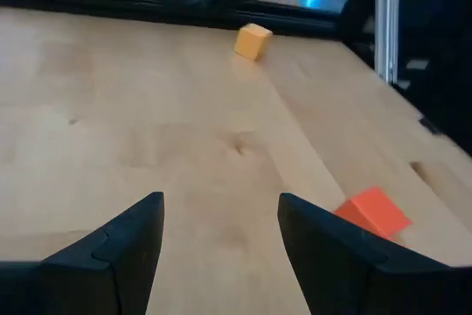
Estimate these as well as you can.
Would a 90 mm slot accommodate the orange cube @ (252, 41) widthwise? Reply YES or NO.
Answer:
YES
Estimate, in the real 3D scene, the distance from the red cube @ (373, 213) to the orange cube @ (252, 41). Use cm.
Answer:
Approx. 23.6 cm
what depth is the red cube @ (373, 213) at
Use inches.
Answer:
Approx. 6.8 in
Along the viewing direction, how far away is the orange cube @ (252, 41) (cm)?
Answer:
Approx. 32.9 cm
